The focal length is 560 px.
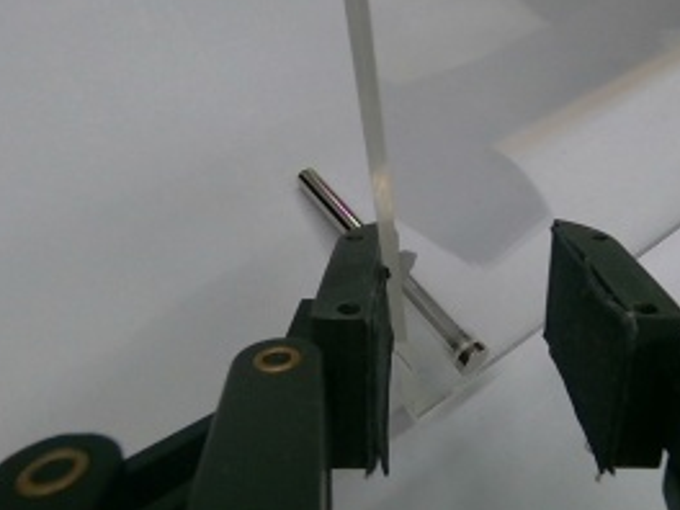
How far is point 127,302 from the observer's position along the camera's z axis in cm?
14.1

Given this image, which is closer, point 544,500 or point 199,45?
point 544,500

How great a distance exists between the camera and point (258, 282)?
143mm

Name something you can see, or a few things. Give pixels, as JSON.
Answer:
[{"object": "metal pin", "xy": [434, 320]}]

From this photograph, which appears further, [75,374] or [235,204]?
[235,204]

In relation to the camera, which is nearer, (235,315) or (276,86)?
(235,315)

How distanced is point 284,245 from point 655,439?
0.322 ft

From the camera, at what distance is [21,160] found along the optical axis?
0.533 ft

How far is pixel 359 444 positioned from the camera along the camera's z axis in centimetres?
8.0

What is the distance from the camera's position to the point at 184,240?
0.15 metres

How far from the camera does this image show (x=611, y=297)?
7.4cm

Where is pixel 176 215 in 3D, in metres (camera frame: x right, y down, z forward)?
(-0.042, -0.011, 0.153)

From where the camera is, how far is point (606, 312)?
0.239 feet

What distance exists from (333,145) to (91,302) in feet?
0.24

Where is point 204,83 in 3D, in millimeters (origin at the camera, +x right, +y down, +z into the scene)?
(-41, -52, 175)

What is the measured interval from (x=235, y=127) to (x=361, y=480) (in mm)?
103

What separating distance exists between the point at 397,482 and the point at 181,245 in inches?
3.08

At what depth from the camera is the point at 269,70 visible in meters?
0.18
